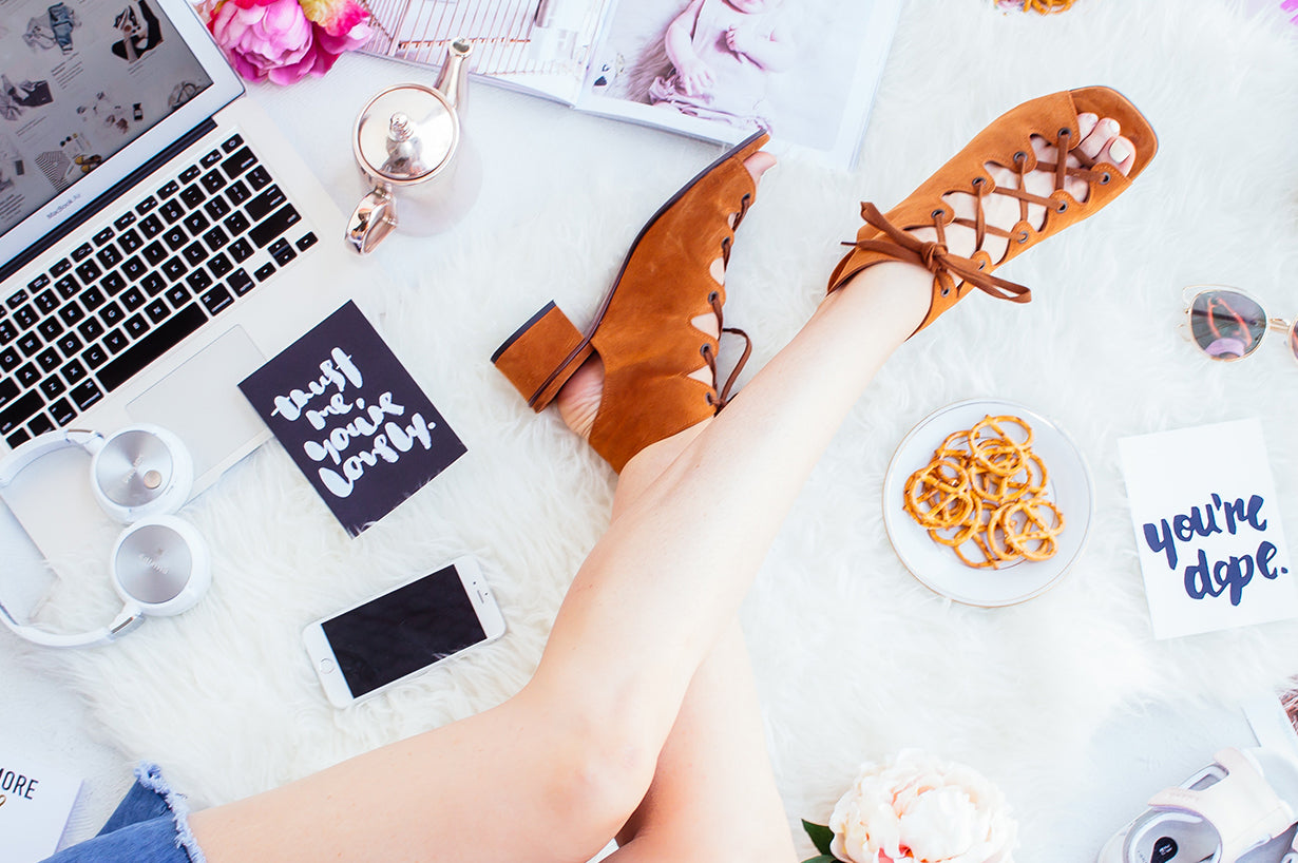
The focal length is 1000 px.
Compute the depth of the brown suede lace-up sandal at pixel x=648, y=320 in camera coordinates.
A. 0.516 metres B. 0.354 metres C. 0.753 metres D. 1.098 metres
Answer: C
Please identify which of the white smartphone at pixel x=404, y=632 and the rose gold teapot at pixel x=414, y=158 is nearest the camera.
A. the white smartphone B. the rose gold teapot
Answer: B
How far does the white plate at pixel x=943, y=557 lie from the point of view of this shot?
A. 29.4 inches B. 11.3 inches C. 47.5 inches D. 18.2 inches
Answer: A
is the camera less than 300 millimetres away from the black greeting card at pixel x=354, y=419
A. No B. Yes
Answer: A
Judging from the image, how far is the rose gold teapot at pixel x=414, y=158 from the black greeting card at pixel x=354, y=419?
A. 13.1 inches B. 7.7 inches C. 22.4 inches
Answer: B
